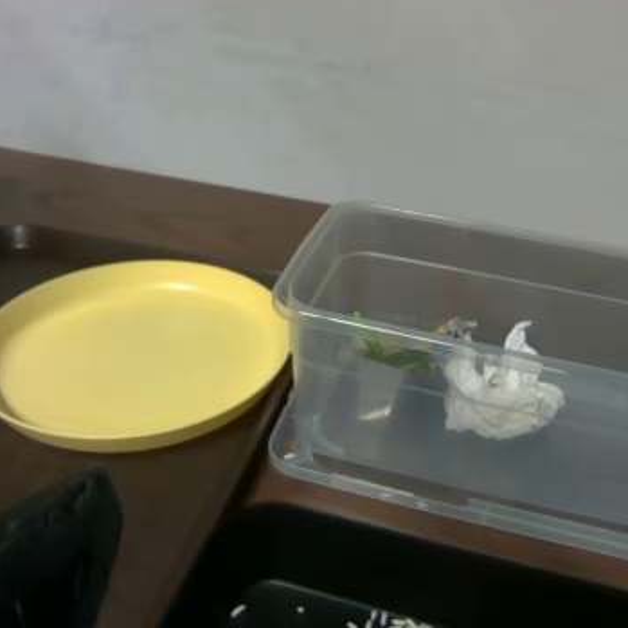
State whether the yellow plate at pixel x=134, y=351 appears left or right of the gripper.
left

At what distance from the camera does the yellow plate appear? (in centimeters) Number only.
37.3

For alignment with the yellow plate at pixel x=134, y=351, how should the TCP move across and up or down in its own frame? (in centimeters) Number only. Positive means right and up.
[-16.8, -11.3]

